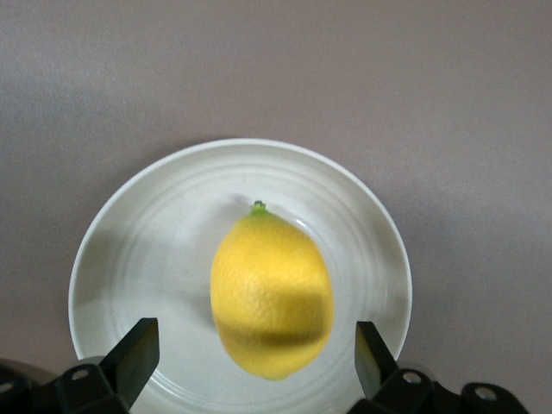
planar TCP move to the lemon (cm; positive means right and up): [0.7, 2.5]
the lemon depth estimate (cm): 16.1
